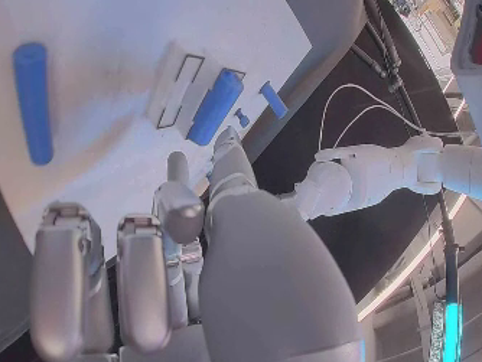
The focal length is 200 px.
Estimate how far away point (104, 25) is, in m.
0.067
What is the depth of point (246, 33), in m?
0.146
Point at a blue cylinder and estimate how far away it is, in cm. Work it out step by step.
Position in the image: (215, 104)
Edges: (195, 141), (236, 72)
Apparent size = sqrt((236 - 195)^2 + (141 - 72)^2) = 80 px
Actual size ≈ 6.2 cm
Depth = focal length * actual size / apparent size = 200 * 6.2 / 80 = 15.5 cm
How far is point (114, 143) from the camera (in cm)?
13.7
